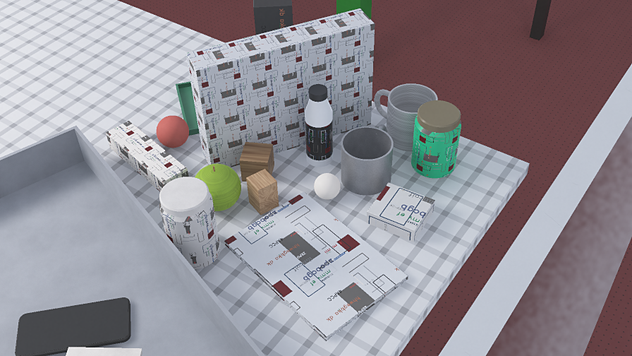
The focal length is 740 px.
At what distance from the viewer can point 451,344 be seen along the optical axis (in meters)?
0.383

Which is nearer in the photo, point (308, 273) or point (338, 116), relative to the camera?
point (308, 273)

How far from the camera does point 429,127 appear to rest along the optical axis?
1.160 meters

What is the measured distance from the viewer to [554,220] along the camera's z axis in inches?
17.52

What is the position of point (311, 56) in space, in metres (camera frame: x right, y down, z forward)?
(-0.007, -0.194, 1.183)

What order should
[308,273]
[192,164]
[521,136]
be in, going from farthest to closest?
[521,136]
[192,164]
[308,273]

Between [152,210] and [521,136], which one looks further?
[521,136]

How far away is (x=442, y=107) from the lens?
118.6 centimetres

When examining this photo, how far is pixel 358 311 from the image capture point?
1029 mm

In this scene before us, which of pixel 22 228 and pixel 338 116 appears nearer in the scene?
pixel 22 228

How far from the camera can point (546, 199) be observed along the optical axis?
458 millimetres

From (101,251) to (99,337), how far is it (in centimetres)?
16.4

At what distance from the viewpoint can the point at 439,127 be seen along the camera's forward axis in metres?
1.154

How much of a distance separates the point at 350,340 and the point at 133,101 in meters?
0.669

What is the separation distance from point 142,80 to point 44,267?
480 mm

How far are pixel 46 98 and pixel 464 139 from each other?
0.793 meters

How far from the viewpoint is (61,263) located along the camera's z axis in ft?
3.651

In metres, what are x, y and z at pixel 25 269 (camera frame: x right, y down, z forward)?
(-0.435, 0.137, 1.105)

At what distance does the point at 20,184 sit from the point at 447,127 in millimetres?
706

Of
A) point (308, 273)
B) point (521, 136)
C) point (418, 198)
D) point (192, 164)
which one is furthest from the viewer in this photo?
point (521, 136)

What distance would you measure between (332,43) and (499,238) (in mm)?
1375

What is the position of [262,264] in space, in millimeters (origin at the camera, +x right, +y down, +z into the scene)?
(-80, 128, 1095)

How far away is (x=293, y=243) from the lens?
1123 millimetres
